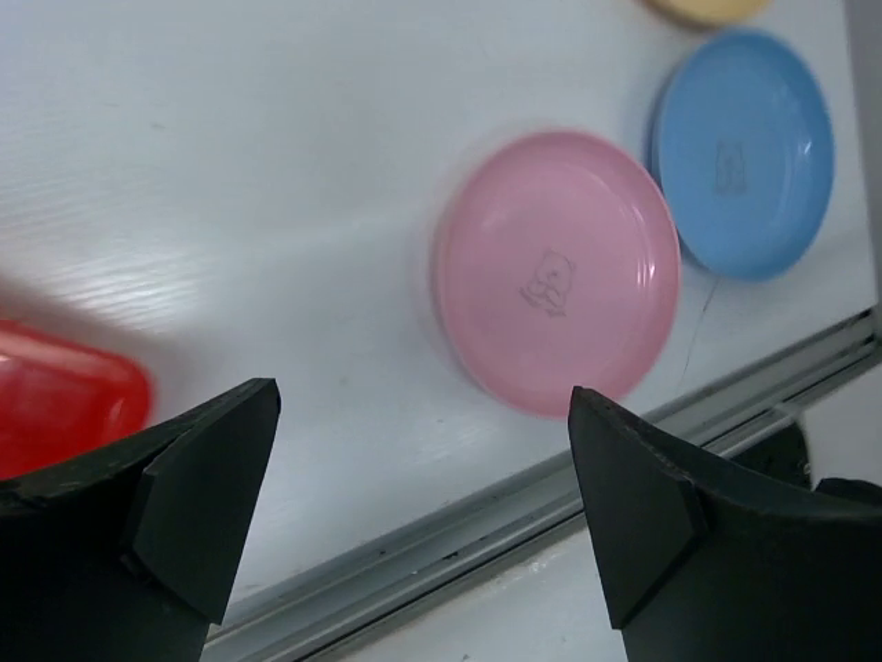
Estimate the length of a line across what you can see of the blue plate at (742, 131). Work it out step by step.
Actual span ≈ 19.9 cm
Opposite edges: (742, 31), (742, 279)
Apparent span = 279 - 31 = 248 px
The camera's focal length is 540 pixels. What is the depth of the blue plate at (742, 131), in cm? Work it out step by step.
Depth = focal length * actual span / apparent span = 540 * 19.9 / 248 = 43.3 cm
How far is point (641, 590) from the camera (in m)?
0.094
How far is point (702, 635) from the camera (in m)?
0.075
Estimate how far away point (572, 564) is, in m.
0.412
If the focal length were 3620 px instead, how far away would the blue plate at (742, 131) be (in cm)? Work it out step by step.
Depth = focal length * actual span / apparent span = 3620 * 19.9 / 248 = 290.5 cm
